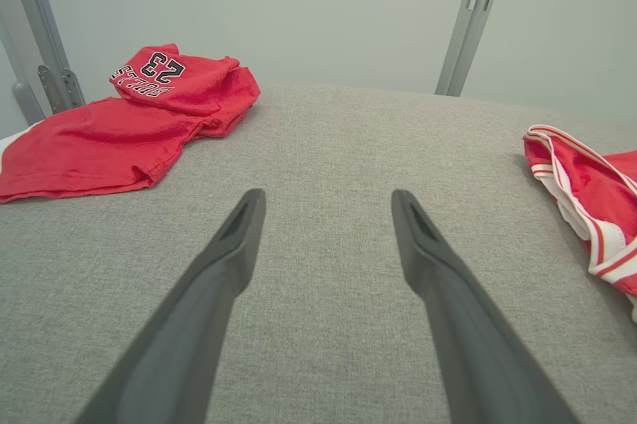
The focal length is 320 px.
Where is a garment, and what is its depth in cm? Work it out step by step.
Pixel: (100, 149)
Opposite edges: (23, 197), (235, 60)
Size in the image = √((235 − 23)² + (197 − 60)²) = 252 px
True size ≈ 22.2 cm
Depth = focal length × true size ÷ size in the image = 320 × 22.2 ÷ 252 = 28.2 cm
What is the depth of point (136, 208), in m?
0.24
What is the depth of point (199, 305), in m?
0.07
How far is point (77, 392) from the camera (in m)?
0.15
